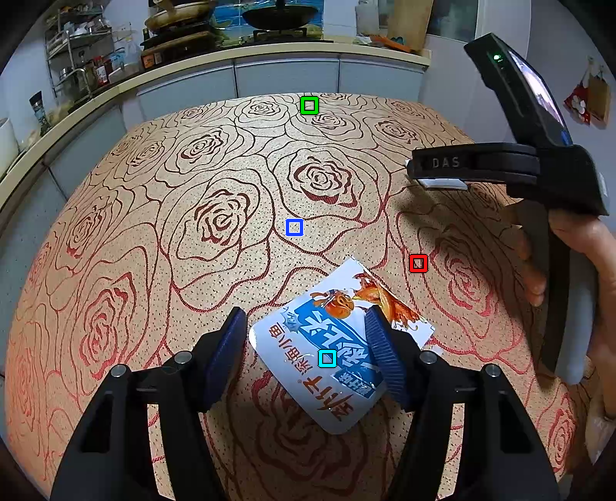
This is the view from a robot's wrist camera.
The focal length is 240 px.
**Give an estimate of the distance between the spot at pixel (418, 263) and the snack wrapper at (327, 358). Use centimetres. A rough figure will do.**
9cm

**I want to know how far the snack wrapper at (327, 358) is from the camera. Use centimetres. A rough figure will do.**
11cm

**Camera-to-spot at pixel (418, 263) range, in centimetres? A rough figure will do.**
15cm

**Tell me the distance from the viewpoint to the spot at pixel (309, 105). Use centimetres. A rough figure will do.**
34cm

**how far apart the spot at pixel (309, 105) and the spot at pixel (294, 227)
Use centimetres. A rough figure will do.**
29cm

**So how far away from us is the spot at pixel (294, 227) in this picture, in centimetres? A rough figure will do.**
17cm

